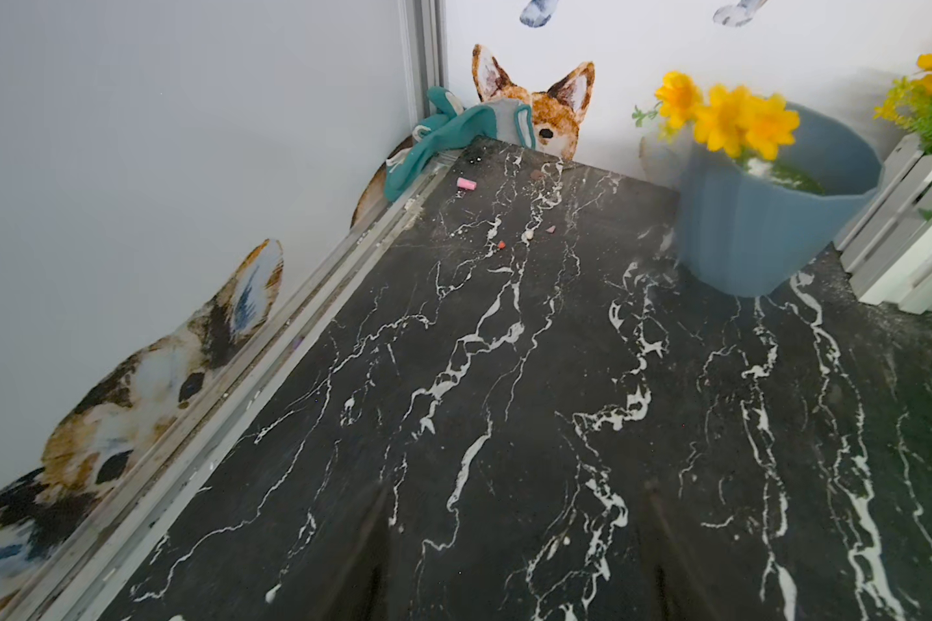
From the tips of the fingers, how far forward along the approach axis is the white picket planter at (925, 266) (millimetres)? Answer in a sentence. The forward distance from the fingertips along the approach axis to the white picket planter at (925, 266) is 265 mm.
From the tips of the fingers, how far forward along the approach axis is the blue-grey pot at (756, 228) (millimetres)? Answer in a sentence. The forward distance from the fingertips along the approach axis to the blue-grey pot at (756, 228) is 240 mm.
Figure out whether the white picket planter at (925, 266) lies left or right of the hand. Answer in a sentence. To reach the white picket planter at (925, 266), the hand has to go right.
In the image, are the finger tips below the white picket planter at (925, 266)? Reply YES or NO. YES.
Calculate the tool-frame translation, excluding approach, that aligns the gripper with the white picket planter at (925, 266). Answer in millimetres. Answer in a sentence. The sideways and vertical offset from the gripper's axis to the white picket planter at (925, 266) is 345 mm to the right and 85 mm down.
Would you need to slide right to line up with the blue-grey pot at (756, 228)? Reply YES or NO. YES.
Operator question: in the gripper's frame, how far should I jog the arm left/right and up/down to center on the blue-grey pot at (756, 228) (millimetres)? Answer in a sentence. The alignment correction needed for the blue-grey pot at (756, 228) in the end effector's frame is 177 mm to the right and 41 mm down.
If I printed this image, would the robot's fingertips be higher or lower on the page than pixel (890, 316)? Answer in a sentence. The robot's fingertips are lower in the image.
